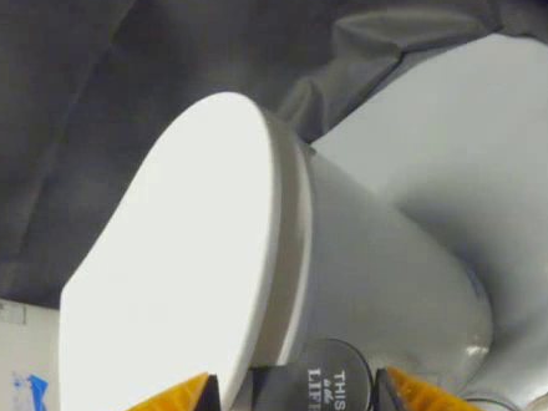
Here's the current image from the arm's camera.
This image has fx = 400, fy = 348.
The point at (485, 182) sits 23.7 in from the camera.
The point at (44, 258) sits 41.2 in from the camera.
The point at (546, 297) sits 17.9 in from the camera.
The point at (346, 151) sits 35.4 in from the camera.
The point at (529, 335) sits 17.7 in from the camera.
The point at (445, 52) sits 30.4 in from the camera.
